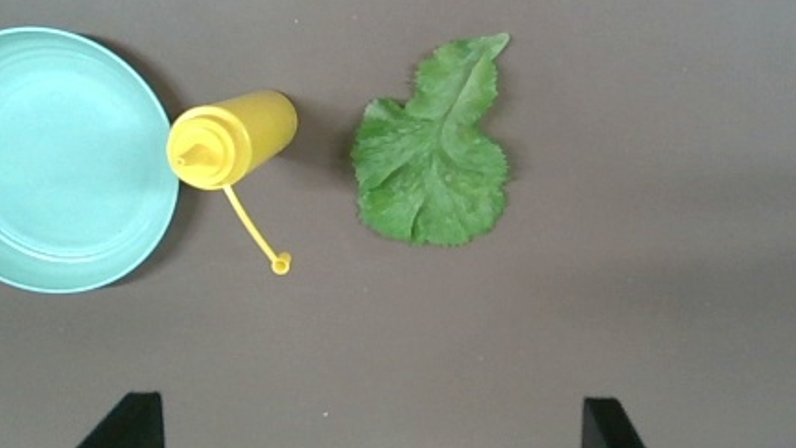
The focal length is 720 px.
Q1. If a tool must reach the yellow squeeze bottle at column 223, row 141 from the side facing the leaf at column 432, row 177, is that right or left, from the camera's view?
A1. Right.

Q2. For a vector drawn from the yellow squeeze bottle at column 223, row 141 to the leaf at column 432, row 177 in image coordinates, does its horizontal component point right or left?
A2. Right.

